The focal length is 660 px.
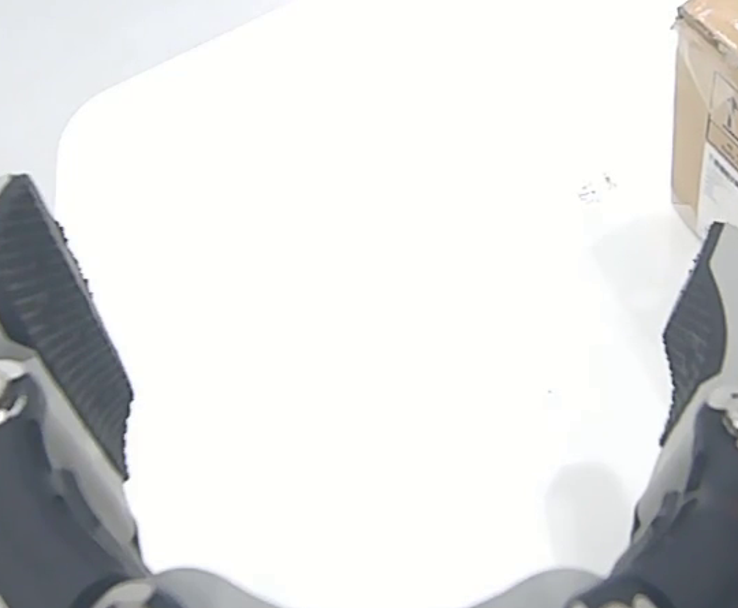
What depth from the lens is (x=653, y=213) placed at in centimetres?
37.7

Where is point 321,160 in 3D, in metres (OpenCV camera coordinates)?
(-0.035, -0.105, 0.474)

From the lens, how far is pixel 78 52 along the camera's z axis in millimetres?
1634

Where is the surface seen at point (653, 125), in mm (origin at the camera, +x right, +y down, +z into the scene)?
(180, -111, 394)

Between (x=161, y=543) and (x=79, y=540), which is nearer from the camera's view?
(x=79, y=540)

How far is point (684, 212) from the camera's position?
357mm

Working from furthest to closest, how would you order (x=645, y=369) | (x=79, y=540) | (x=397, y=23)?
(x=397, y=23) → (x=645, y=369) → (x=79, y=540)

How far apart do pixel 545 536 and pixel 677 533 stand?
0.294 m

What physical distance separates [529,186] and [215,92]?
0.935 ft

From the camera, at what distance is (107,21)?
1.642 m

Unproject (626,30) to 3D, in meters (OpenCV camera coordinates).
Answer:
(0.177, -0.186, 0.419)

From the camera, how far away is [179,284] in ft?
1.587

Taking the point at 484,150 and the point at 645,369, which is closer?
the point at 645,369

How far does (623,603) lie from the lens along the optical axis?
0.067 metres

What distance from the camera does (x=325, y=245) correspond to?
0.449 meters

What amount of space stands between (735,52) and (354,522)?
11.91 inches

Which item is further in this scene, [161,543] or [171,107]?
[171,107]

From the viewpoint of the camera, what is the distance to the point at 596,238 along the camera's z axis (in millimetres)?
386

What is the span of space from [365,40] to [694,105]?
30.0cm

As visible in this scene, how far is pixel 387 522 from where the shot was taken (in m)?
0.379

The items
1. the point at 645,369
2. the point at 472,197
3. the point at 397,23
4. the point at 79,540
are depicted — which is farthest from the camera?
the point at 397,23

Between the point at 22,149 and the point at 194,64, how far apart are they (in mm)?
1243
